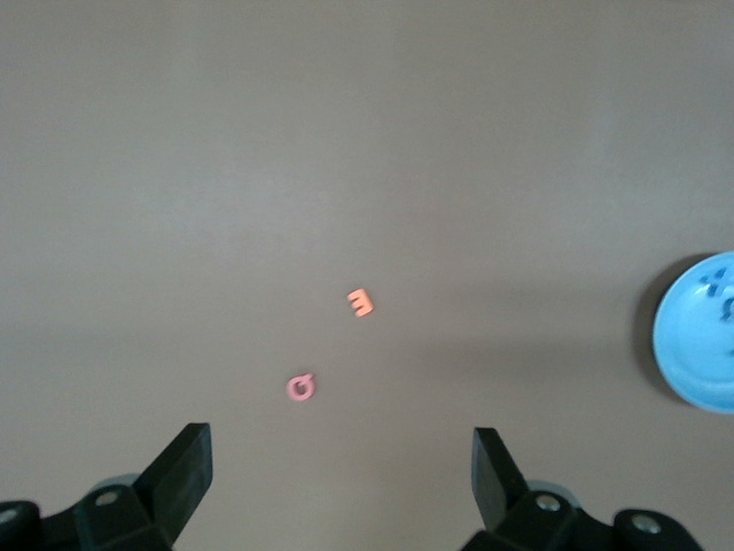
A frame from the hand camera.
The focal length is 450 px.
(1) What is the Euclidean distance between the surface at (473, 284) and the surface at (711, 419)?
Solution: 14.1 inches
(2) Let me know whether the surface at (437, 188) is farther from the camera than 40 inches.
Solution: no
(3) From where this photo was taken, how far away is the surface at (119, 127)?
Solution: 22.3 inches
(4) Estimate the camera's range to the surface at (473, 284).
Solution: 22.3 inches
(5) How far is the surface at (711, 419) from where the picture was taken?
Solution: 22.4 inches
